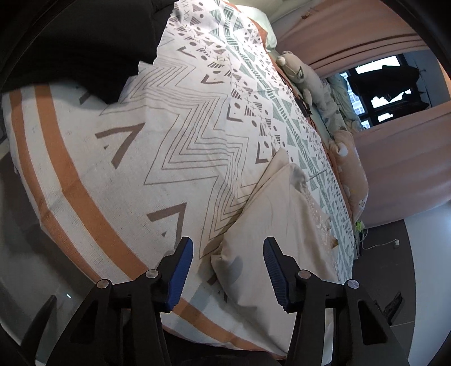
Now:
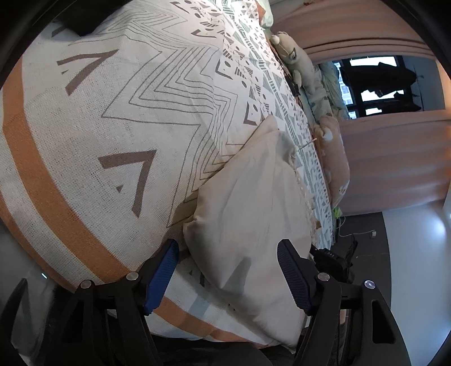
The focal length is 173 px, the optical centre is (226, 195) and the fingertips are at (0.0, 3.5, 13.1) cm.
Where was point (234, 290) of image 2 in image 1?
[249, 306]
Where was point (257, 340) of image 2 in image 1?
[272, 351]
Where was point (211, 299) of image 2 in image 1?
[231, 313]
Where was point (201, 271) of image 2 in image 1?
[224, 291]
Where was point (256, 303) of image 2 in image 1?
[267, 317]
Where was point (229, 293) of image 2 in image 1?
[246, 308]
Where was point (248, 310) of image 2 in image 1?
[261, 323]
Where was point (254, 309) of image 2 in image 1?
[265, 322]
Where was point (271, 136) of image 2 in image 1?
[282, 171]
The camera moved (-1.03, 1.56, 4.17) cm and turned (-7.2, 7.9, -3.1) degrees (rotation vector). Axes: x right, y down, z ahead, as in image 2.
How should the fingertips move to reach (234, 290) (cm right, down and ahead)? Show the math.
Match in image 1: (249, 306)
Lens distortion: too large to triangulate
Depth: about 13.1 cm
Right of the camera: about 0.6 cm
Down from the camera: about 8.0 cm
Offset = (right, down, depth) - fingertips = (0.6, 8.0, 13.1) - (0.0, 3.5, 13.1) = (0.6, 4.5, 0.0) cm
Would the fingertips close on that exact spot? no
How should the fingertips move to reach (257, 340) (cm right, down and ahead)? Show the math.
Match in image 1: (272, 351)
Lens distortion: too large to triangulate
Depth: about 18.0 cm
Right of the camera: about 4.4 cm
Down from the camera: about 20.7 cm
Offset = (right, down, depth) - fingertips = (4.4, 20.7, 18.0) - (0.0, 3.5, 13.1) = (4.4, 17.2, 4.9) cm
Would the fingertips close on that exact spot? no
